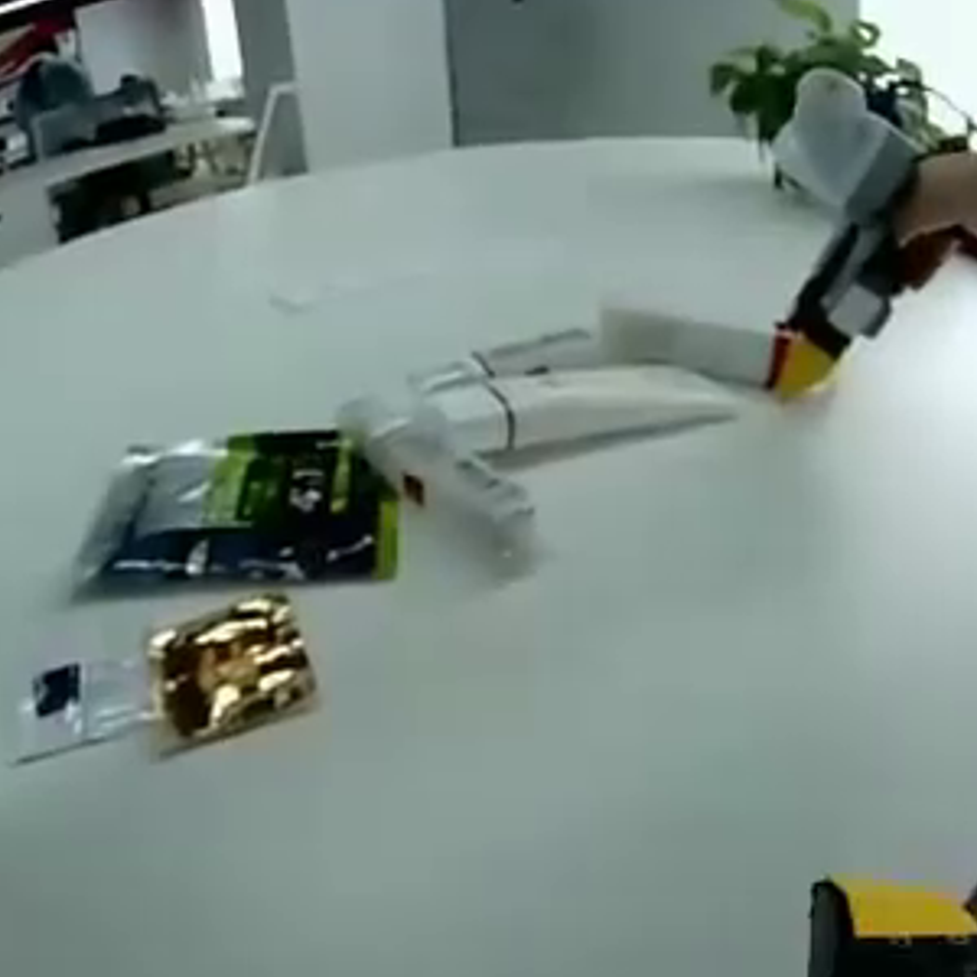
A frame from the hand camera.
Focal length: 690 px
Input: the small gold foil packet at (229, 669) or the small green plant at (757, 76) nearer to camera
Output: the small gold foil packet
Input: need width of the small gold foil packet at (229, 669)
Roughly is fine.
Output: approximately 0.06 m
